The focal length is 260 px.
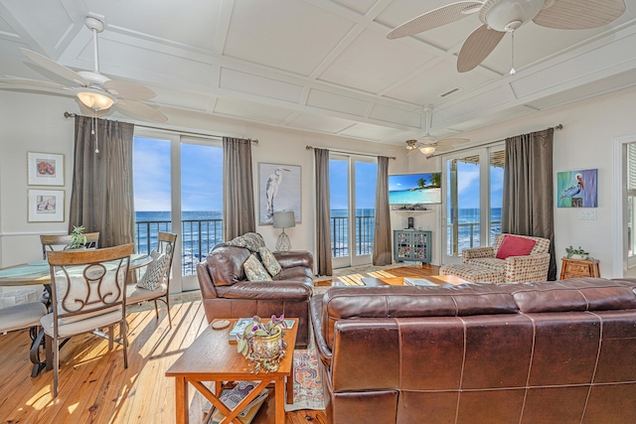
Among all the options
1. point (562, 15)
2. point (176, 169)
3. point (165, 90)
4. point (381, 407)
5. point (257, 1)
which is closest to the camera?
point (381, 407)

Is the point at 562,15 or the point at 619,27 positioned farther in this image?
the point at 619,27

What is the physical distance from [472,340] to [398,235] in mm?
4812

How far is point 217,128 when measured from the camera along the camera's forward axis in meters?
4.08

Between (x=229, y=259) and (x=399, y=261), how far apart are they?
4262mm

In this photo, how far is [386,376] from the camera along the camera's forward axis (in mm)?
1071

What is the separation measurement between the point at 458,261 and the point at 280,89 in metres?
4.58

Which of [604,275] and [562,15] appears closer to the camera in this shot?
[562,15]

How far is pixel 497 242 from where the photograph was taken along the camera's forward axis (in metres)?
4.16

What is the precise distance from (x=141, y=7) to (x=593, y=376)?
12.1 ft

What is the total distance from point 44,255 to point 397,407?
12.3 feet

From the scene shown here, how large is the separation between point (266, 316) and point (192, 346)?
862 millimetres

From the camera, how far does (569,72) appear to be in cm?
297

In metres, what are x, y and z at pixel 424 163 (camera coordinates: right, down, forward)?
(2.35, -1.07, 5.71)

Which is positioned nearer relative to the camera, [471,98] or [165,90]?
[165,90]

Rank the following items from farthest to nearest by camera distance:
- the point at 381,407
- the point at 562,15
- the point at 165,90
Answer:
the point at 165,90 → the point at 562,15 → the point at 381,407

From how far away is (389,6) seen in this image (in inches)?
86.7

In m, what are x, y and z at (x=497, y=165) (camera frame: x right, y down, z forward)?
(3.19, -0.83, 4.62)

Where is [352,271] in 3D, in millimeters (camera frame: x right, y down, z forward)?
(671, 1167, 5090)

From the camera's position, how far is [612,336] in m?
1.04

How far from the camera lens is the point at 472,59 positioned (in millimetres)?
2051

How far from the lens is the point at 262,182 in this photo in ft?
14.4

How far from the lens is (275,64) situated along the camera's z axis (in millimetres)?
3045
